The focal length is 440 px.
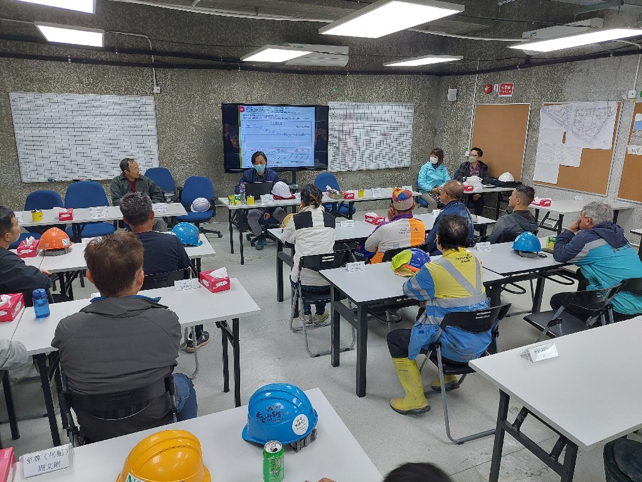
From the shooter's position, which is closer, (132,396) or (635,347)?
(132,396)

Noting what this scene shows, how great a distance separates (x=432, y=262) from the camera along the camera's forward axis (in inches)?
104

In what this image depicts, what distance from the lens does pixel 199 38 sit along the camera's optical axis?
7121mm

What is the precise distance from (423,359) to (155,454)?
236cm

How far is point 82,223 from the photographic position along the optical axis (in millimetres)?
4973

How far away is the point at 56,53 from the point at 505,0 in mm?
6666

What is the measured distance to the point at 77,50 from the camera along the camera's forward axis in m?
6.46

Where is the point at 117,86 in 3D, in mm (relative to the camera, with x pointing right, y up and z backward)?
(-3160, 2401, -6805)

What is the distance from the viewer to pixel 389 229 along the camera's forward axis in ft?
12.3

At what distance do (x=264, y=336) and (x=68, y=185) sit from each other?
4.88m

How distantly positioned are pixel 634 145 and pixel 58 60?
8.25 metres

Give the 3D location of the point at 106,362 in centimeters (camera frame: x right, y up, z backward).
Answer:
(-80, -45, -163)

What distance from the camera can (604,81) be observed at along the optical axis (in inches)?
250

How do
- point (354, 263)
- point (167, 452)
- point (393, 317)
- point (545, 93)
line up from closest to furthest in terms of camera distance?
point (167, 452), point (354, 263), point (393, 317), point (545, 93)

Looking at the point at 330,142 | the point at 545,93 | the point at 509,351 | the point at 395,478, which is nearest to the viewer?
the point at 395,478

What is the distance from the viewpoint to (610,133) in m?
6.32

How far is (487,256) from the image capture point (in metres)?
3.80

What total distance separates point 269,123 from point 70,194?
136 inches

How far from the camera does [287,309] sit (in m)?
4.45

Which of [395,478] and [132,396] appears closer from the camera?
[395,478]

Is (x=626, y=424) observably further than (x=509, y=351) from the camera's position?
No

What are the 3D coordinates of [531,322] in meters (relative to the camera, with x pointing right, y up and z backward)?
(1.50, -0.58, -3.11)

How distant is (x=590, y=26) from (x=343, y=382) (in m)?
5.95
